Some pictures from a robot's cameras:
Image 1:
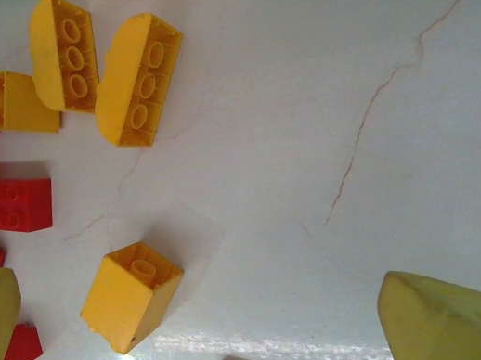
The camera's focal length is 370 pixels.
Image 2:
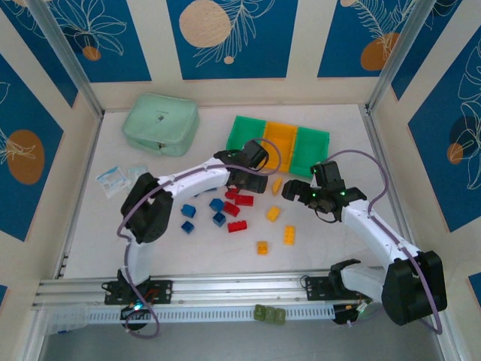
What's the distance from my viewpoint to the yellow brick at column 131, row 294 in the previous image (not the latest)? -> roughly 6.7 inches
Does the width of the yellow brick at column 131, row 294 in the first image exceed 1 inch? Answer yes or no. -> yes
